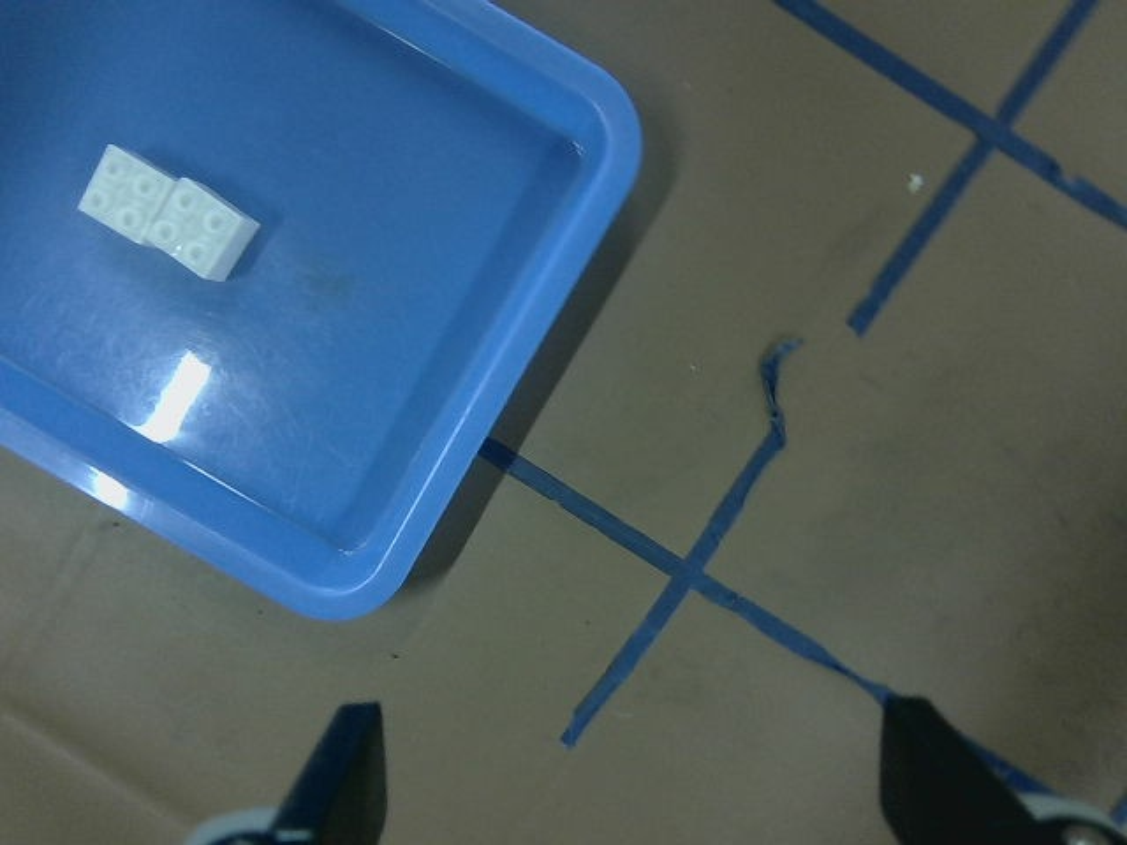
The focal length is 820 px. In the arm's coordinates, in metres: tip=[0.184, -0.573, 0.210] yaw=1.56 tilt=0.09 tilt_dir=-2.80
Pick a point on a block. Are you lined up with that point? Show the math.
Block: at (127, 192)
Going straight down, the gripper lands at: (609, 534)
Error right in the image ≈ -0.206 m
Error up in the image ≈ 0.155 m
Image right, in the arm's axes = (cos(yaw), sin(yaw)) = (cos(1.56), sin(1.56)) = (0.011, 1.000)
Image up, in the arm's axes = (-sin(yaw), cos(yaw)) = (-1.000, 0.011)
Move = error right × image right + error up × image up = -0.206 × (0.011, 1.000) + 0.155 × (-1.000, 0.011) = (-0.157, -0.204) m
New position = tip + move = (0.184, -0.573) + (-0.157, -0.204) = (0.027, -0.777) m
Distance to move = √((-0.157)² + (-0.204)²) = 0.257 m
Lined up (within 0.02 m)? 0.257 ≥ 0.02, so no
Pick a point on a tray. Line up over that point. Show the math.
Tray: at (432, 162)
Going straight down, the gripper lands at: (609, 534)
Error right in the image ≈ -0.076 m
Error up in the image ≈ 0.169 m
Image right, in the arm's axes = (cos(yaw), sin(yaw)) = (cos(1.56), sin(1.56)) = (0.011, 1.000)
Image up, in the arm's axes = (-sin(yaw), cos(yaw)) = (-1.000, 0.011)
Move = error right × image right + error up × image up = -0.076 × (0.011, 1.000) + 0.169 × (-1.000, 0.011) = (-0.170, -0.074) m
New position = tip + move = (0.184, -0.573) + (-0.170, -0.074) = (0.014, -0.647) m
Distance to move = √((-0.170)² + (-0.074)²) = 0.185 m
Already lined up (within 0.02 m)? 0.185 ≥ 0.02, so no
